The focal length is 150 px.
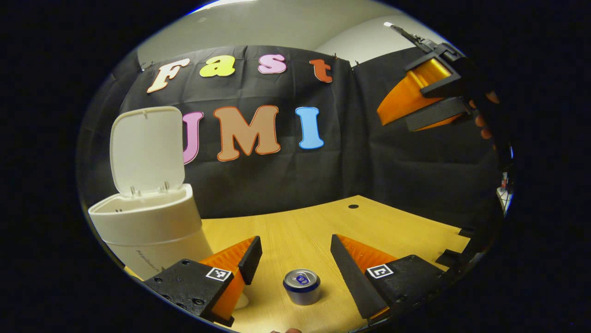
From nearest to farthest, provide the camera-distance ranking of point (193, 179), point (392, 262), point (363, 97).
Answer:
1. point (392, 262)
2. point (193, 179)
3. point (363, 97)

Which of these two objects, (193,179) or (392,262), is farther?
(193,179)

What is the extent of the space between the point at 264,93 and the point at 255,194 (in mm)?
609

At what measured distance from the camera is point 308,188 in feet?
2.667

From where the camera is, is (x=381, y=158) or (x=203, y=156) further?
(x=381, y=158)

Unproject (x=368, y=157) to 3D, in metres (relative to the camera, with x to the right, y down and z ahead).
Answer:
(0.446, -0.072, 0.813)

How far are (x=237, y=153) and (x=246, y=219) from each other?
356 mm

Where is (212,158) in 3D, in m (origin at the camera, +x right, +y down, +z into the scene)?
(-0.400, -0.054, 0.620)

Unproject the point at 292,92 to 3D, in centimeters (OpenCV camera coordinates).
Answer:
(-2.1, -48.4, 72.4)

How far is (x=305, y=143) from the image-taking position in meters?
0.777

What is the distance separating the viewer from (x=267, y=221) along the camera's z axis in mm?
580

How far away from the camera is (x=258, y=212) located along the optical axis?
73.4cm

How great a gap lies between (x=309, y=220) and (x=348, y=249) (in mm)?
479

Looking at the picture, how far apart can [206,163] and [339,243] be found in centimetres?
68.9

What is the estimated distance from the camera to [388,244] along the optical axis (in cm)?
30.9

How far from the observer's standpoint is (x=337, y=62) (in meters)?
0.762

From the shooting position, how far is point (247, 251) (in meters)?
0.105

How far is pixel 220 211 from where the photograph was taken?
658 mm

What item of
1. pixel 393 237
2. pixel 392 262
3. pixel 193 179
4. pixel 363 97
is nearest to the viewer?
pixel 392 262

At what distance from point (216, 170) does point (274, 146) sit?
0.321m

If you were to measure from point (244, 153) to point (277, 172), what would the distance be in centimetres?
19.9

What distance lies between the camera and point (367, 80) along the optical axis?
2.421ft

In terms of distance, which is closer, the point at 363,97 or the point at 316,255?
the point at 316,255
